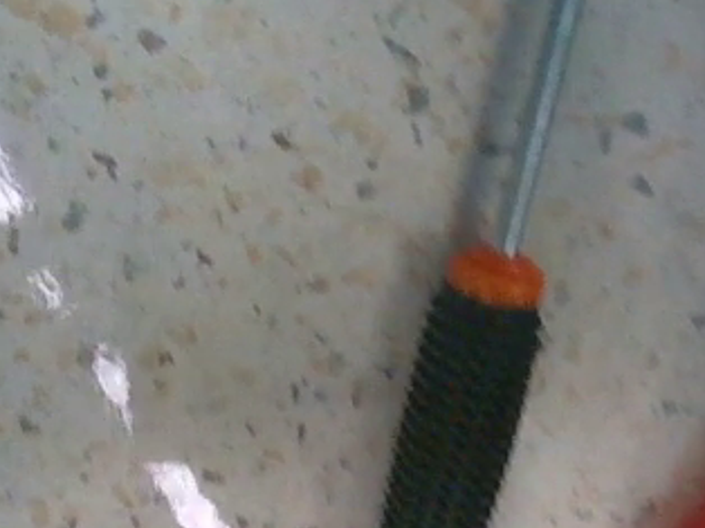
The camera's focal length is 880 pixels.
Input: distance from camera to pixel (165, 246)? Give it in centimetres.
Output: Maybe 10.1cm.
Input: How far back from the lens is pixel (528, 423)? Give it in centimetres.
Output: I'd say 10.8cm.
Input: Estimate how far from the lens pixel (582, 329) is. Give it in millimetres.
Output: It's 104mm away.
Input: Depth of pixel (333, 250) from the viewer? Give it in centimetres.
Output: Around 10.1cm.
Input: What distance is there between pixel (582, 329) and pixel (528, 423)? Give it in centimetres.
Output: Just about 1.4cm.
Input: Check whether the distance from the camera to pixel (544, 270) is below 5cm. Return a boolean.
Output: False
